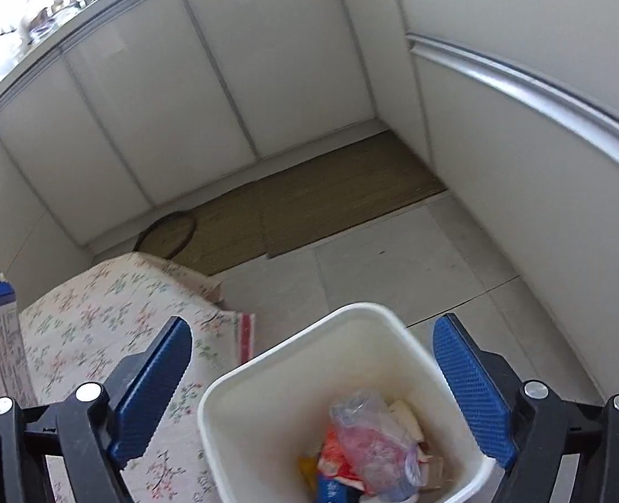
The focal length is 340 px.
**Question:** camera to the brown mat near (348, 196) distance pls
[centimetres]
**Answer:** 90.8

**Question:** Tell me the distance from the camera to the small blue carton near (334, 498). [centimetres]
**Answer:** 36.2

**Question:** I'd like to know the distance between the small blue carton near (334, 498) and the point at (290, 252). [centimetres]
**Answer:** 57.7

**Question:** Range to the point at (515, 330) (centimetres)?
**Answer:** 50.0

**Question:** What's the z-distance of the point at (18, 250) from the camera (centimetres)?
**Answer:** 80.9

**Question:** quick check: the point at (360, 249) or the point at (220, 241) closer to cam?
**Answer:** point at (360, 249)

**Question:** If I drew a straight line from the brown mat near (348, 196) to the point at (515, 330), how long would it be (centimetres)?
**Answer:** 55.5

**Question:** distance camera the point at (515, 89)
[centimetres]
**Answer:** 30.9

